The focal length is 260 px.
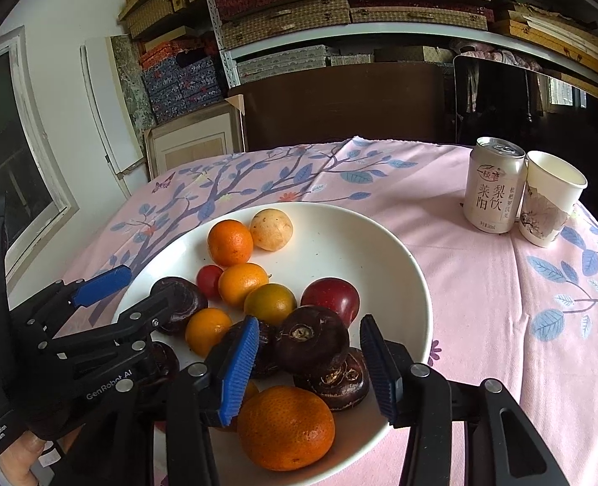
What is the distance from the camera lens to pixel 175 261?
249mm

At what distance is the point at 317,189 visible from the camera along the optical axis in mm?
336

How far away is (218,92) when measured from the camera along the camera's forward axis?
1.079m

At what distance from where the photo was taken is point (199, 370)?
74 millimetres

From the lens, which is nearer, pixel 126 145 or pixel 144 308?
pixel 144 308

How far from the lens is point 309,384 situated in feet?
0.405

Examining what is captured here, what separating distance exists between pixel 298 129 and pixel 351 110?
23.8cm

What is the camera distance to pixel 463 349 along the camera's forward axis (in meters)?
0.141

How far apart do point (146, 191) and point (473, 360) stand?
0.642 m

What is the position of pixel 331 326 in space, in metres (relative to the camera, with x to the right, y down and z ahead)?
(0.016, 0.043, 0.127)

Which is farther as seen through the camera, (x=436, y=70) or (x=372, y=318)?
(x=436, y=70)

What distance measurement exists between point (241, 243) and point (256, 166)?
25.2 cm

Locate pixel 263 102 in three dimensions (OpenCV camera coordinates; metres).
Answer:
(-0.156, -0.602, 0.986)

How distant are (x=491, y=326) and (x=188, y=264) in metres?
0.285

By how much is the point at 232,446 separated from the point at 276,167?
0.387 meters

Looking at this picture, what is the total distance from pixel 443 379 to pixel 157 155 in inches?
59.19

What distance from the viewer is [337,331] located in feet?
0.411

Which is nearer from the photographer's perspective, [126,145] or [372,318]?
[372,318]

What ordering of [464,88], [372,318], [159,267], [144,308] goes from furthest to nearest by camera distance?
[464,88] > [159,267] > [144,308] > [372,318]

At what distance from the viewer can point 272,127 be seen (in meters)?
1.034

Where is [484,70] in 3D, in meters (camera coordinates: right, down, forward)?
(0.610, -0.597, 0.550)

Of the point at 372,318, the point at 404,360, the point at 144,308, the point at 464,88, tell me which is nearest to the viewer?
the point at 404,360

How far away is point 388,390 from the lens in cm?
6.9
